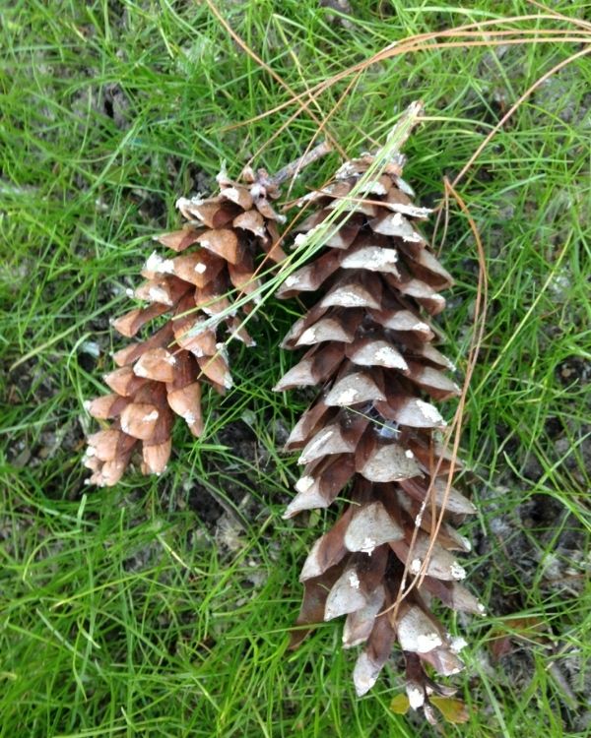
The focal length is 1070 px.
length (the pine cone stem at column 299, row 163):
2 centimetres
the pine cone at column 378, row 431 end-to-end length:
15 centimetres
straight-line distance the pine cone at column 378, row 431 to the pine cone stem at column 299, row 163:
8 centimetres
